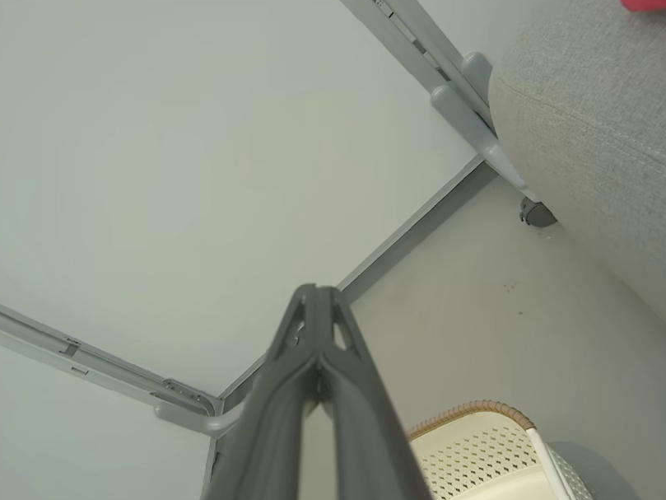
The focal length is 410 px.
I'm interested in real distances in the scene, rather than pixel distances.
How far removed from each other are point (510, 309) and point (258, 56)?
1.910 feet

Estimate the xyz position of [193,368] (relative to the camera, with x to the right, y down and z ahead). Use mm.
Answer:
(-378, 320, 1045)

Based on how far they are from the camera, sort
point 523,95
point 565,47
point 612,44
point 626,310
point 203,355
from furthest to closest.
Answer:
point 203,355
point 626,310
point 523,95
point 565,47
point 612,44

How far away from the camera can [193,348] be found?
1008 mm

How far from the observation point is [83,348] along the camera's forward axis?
3.123 feet

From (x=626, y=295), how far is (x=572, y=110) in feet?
1.105

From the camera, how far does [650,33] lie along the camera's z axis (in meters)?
0.263

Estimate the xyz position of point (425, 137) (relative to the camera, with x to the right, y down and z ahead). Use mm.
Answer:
(171, -212, 780)

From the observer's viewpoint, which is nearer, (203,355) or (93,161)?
(93,161)

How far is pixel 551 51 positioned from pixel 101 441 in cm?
100.0

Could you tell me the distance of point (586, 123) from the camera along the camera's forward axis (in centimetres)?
29.8

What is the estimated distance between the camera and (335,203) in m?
0.833

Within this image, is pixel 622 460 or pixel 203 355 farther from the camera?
pixel 203 355

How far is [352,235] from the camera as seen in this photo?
2.876 feet

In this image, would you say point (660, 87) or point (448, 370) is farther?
point (448, 370)

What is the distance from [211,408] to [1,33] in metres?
0.963

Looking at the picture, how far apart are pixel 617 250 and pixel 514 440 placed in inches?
9.88

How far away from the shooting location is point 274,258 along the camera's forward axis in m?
0.888

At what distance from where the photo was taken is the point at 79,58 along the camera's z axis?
25.20 inches

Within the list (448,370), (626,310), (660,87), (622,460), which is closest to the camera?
(660,87)

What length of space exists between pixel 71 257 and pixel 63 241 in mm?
40

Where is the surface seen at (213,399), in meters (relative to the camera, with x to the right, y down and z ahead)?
(-0.343, 0.427, 1.112)

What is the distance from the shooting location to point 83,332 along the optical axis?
3.088ft
